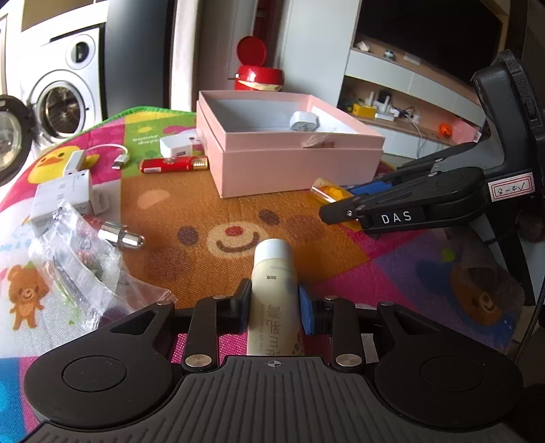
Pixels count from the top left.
What's the depth to the metal-capped lipstick located at (122, 237), in inches? Roughly is fine.
around 7 in
Straight-line distance, the white box located at (63, 197) to the red bin located at (258, 75), in inches? Roughly is fine.
around 44 in
Which is closest to the camera between the red bin located at (258, 75) and the red lighter located at (169, 165)?
the red lighter
Using depth, how far is the colourful play mat located at (211, 211) from the cream tube located at (274, 273), in inches? Roughly is fine.
around 5 in
How far into the scene is the white box located at (63, 197), counting from the camera, in inches? Roughly is fine.
around 7 in
Depth-wise, how much farther is the colourful play mat located at (211, 211) than the cream tube located at (274, 273), in inches? Roughly is fine.
around 4 in
Find the distance between the orange bottle located at (329, 191) and the camera. In inches, please. Roughly is fine.
around 10 in
